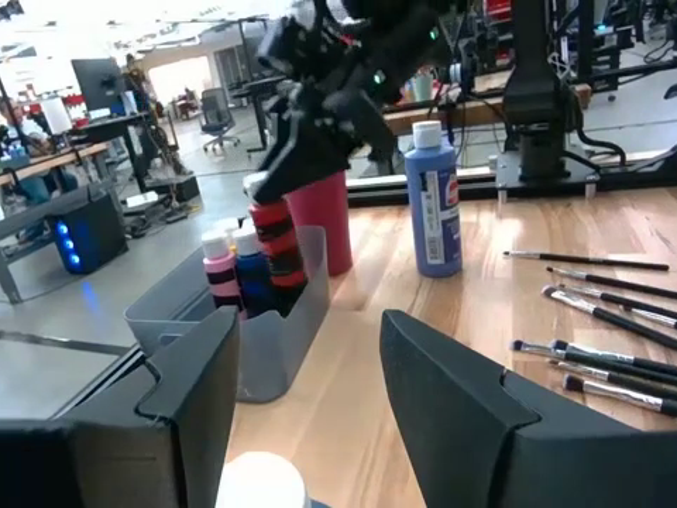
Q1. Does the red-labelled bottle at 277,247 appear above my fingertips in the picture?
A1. yes

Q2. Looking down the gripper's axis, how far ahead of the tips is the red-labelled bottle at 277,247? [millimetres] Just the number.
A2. 284

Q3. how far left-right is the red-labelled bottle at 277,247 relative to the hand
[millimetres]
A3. 7 left

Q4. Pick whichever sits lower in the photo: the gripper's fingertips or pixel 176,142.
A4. the gripper's fingertips

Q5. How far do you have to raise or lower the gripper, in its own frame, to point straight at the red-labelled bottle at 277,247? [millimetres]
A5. 73 down

